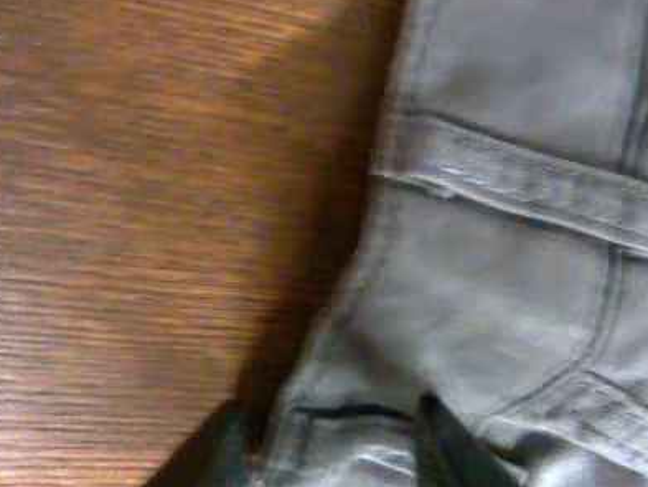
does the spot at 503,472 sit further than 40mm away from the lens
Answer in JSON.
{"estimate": true}

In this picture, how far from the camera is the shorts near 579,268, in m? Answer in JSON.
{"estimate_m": 0.104}

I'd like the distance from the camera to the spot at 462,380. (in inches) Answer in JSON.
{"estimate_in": 4.1}

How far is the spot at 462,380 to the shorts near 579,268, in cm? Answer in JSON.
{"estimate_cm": 3.2}

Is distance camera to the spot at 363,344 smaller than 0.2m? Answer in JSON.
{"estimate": true}

